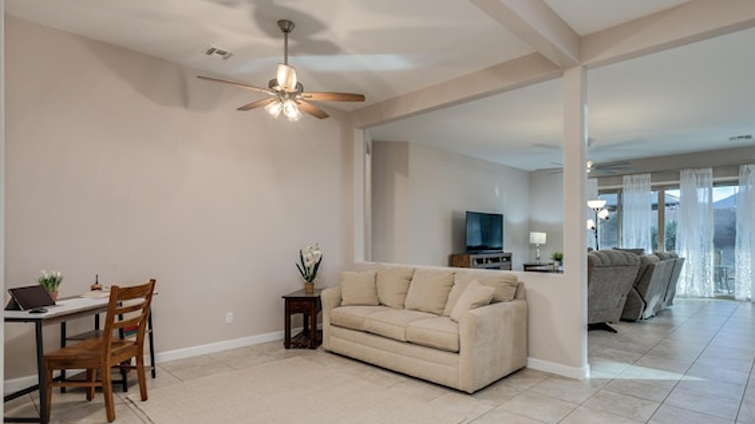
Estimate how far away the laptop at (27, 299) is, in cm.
293.9
